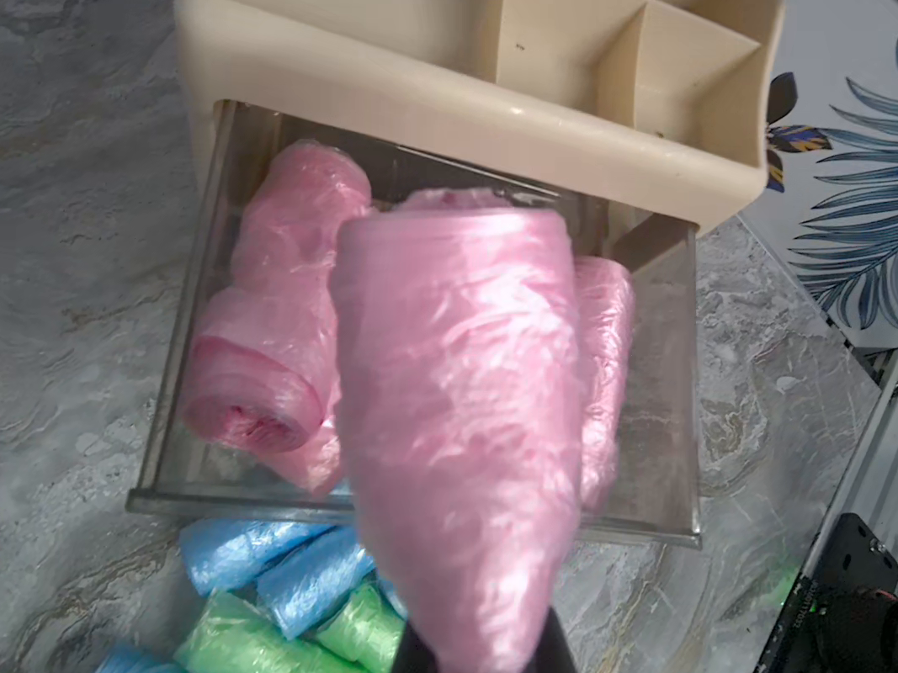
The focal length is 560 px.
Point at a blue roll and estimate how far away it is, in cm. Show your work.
Position in the image: (301, 590)
Edges: (295, 550), (336, 610)
Apparent size = sqrt((336 - 295)**2 + (610 - 550)**2) = 73 px
Real size ~ 3.9 cm
Distance from the camera = focal length * real size / apparent size = 560 * 3.9 / 73 = 29.9 cm
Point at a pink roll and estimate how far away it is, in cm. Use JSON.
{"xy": [604, 286], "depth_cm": 23.9}
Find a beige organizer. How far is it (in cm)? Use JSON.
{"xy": [514, 8], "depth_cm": 20.0}
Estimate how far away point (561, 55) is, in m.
0.22
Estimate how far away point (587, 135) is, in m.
0.18
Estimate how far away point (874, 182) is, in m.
0.55
